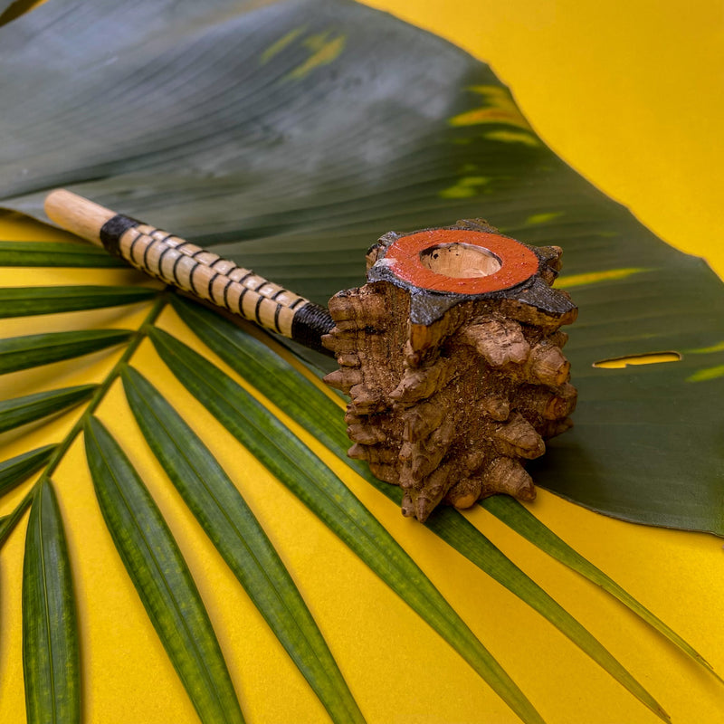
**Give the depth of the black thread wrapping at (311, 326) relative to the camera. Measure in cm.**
32.3

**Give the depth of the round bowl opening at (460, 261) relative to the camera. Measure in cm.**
30.3

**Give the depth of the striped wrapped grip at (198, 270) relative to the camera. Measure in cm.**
34.8

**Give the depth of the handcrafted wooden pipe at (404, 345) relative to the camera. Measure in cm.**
28.4

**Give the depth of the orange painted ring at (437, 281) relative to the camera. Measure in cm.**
28.1

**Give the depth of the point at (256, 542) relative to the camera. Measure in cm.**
28.5

